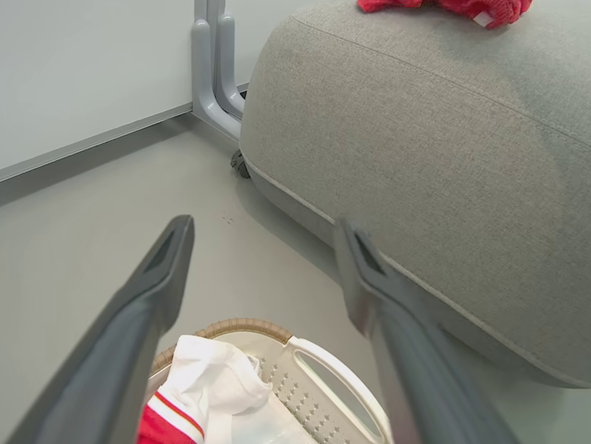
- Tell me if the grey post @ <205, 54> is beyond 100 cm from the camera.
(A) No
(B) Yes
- (A)
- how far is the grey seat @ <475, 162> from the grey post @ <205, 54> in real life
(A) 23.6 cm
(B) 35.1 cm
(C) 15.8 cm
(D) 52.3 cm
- (D)
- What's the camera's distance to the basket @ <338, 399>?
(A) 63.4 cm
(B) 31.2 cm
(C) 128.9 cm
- (B)
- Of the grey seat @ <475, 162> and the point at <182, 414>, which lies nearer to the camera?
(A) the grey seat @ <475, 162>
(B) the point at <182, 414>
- (B)
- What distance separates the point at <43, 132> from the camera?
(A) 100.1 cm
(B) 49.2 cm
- (B)
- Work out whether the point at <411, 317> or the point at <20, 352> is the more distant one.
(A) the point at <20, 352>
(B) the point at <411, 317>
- (A)
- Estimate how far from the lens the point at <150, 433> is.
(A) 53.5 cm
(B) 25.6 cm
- (B)
